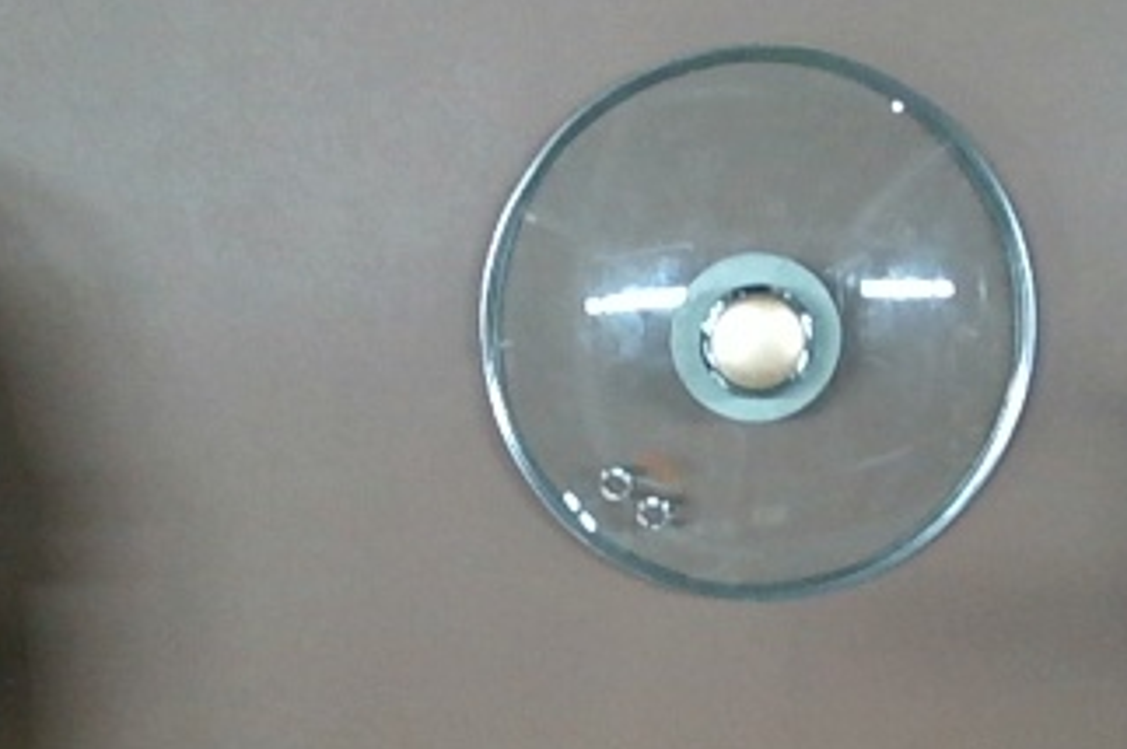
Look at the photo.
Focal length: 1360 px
The real-world width of the lid is close to twenty-four centimetres.
